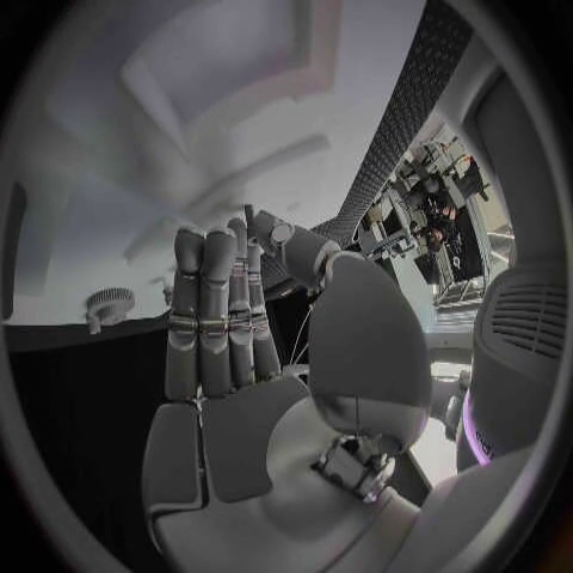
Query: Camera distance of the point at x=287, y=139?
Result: 85 millimetres
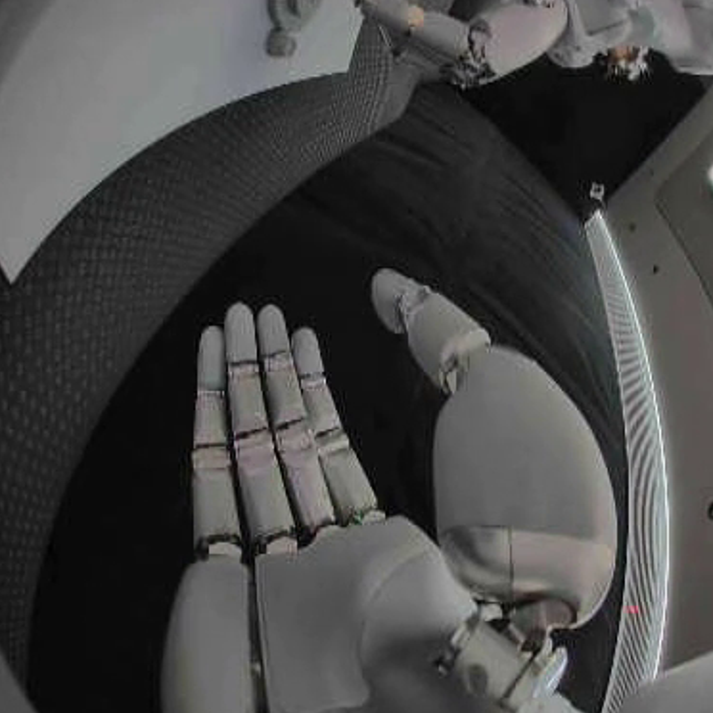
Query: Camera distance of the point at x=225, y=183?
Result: 222 millimetres
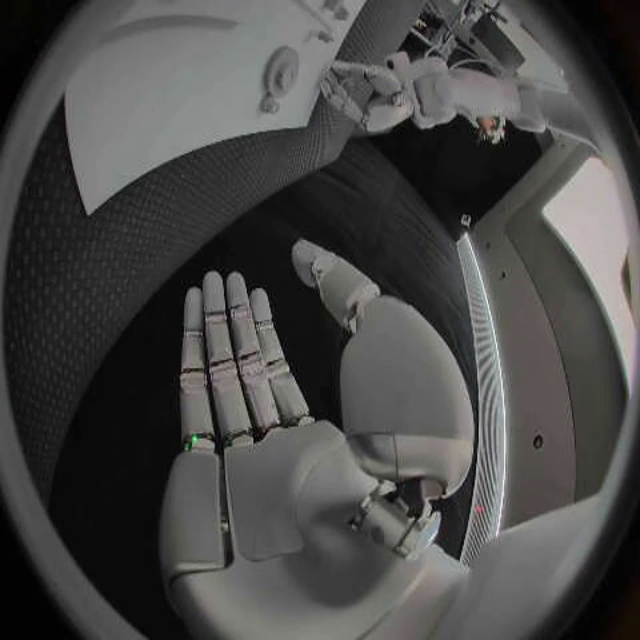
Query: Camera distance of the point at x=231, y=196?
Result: 254 millimetres
